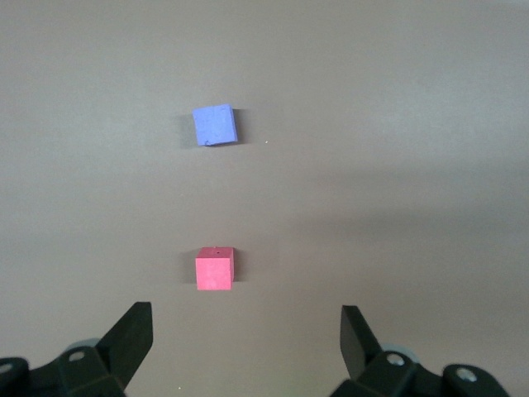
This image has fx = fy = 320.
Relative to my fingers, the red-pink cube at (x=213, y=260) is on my left.
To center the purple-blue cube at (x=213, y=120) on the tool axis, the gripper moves 7.6 cm left and 16.2 cm up.
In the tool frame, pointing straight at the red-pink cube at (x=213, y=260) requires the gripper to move down.
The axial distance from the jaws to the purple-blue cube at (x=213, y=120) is 36.3 cm.
